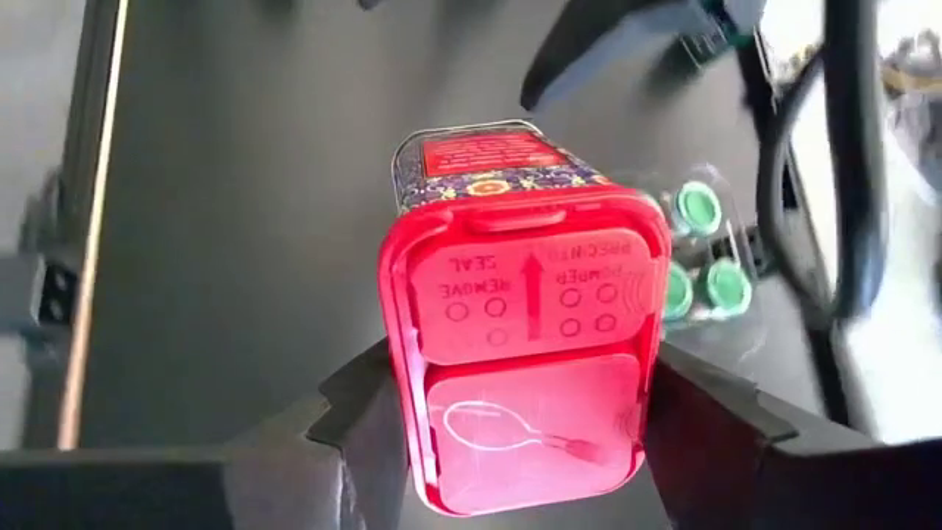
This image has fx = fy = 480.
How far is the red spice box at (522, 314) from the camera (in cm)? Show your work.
Physical size ≈ 4.7 cm
Edges: (385, 330), (663, 299)
Size in pixels = √((663 − 385)² + (330 − 299)²) = 280 px
Depth = focal length × physical size ÷ size in pixels = 480 × 4.7 ÷ 280 = 8.1 cm
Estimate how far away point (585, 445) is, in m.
0.092
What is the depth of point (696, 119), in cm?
62.1
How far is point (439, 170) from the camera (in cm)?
9.6
